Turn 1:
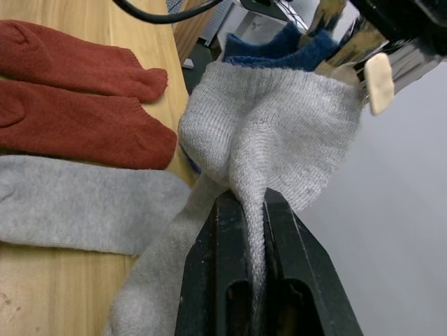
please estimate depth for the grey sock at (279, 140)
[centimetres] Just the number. 10.0
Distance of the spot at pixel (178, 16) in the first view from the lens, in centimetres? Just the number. 16.2
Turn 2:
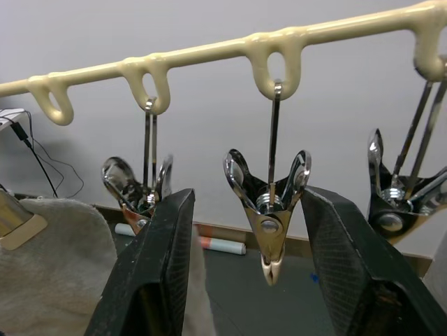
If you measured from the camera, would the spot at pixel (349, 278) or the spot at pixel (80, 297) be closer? spot at pixel (349, 278)
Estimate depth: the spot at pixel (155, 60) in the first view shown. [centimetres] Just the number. 39.7
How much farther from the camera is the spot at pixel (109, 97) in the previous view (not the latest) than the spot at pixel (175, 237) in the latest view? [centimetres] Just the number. 23.1
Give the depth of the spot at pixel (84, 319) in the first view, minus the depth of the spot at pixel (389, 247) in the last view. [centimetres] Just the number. 13.3
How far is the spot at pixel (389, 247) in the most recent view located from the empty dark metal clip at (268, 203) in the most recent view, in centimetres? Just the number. 5.2
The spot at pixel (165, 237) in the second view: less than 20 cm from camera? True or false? true
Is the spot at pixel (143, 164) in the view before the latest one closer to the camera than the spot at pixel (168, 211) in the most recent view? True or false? false
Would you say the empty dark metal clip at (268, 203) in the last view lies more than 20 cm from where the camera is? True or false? false
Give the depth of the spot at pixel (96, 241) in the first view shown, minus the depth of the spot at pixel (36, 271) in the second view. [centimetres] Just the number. 9.7
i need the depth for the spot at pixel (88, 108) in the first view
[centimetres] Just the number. 27.7
